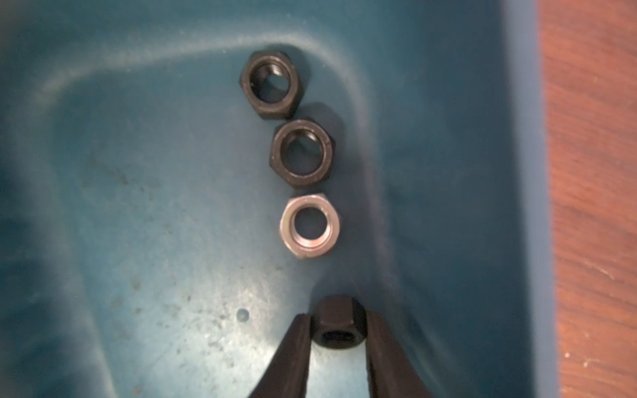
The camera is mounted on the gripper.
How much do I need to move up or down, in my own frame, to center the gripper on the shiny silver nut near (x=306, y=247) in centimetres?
up: 3.1
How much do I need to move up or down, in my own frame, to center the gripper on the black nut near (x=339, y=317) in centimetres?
up: 1.4
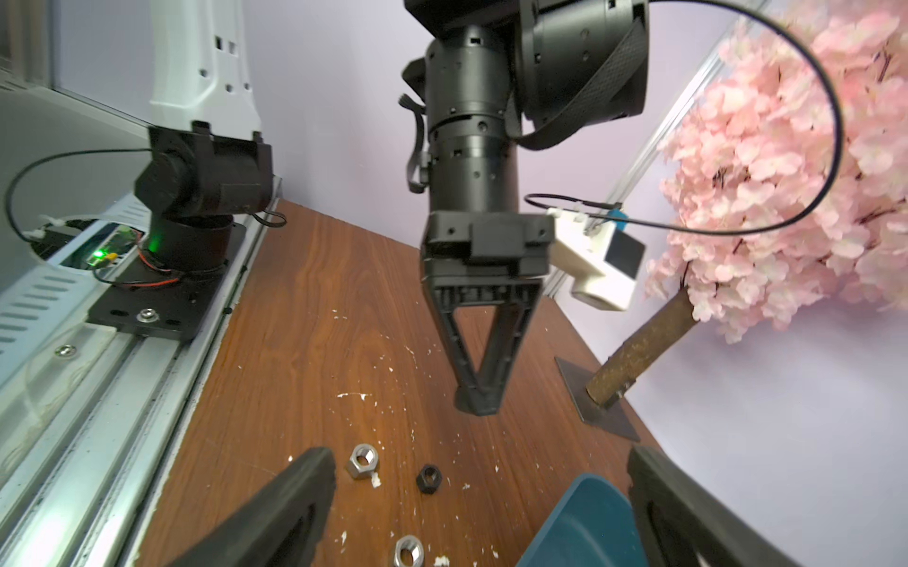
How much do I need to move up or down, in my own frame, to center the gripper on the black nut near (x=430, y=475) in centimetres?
down: 22.4
